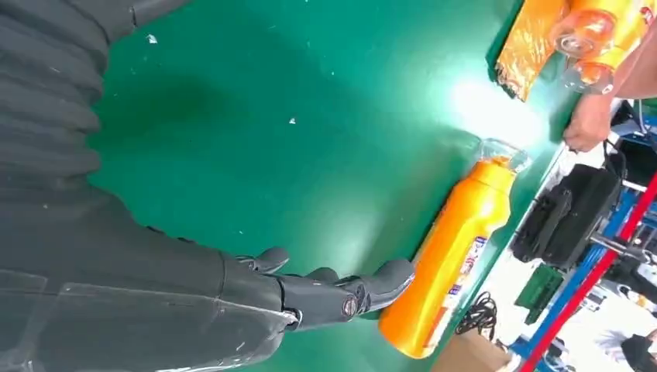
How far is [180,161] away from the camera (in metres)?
0.203

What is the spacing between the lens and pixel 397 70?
29.1 cm

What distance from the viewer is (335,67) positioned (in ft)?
0.814

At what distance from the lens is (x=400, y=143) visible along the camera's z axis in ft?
1.115

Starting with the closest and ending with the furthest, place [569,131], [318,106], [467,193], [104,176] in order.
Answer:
[104,176], [318,106], [467,193], [569,131]

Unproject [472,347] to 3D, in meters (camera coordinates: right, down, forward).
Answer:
(0.338, 0.375, 0.785)

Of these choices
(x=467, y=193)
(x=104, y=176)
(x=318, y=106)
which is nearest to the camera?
(x=104, y=176)

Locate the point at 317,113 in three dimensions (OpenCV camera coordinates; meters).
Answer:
(-0.009, -0.057, 0.255)

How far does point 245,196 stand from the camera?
9.66 inches

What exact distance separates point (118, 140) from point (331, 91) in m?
0.146

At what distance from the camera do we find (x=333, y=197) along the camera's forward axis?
309mm

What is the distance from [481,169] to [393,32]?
232 millimetres

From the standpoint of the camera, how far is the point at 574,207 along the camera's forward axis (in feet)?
2.662

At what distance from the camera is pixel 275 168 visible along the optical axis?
25.2 cm

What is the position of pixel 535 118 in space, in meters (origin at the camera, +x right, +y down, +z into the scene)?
(0.342, -0.117, 0.550)

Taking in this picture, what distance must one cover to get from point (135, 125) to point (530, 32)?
0.449 metres

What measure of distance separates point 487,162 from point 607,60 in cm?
25.0

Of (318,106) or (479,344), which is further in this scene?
(479,344)

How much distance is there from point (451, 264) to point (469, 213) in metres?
0.068

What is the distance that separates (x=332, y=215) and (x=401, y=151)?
0.100 metres

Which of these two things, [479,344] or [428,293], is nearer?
[428,293]

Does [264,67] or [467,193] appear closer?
[264,67]

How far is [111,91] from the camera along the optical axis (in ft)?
0.543
